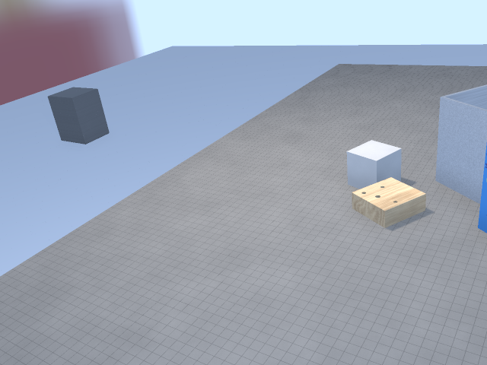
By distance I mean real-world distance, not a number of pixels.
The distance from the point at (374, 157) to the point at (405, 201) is 8.9 cm.
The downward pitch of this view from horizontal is 26 degrees.
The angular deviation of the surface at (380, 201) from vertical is 87 degrees.
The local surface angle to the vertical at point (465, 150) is 0 degrees.
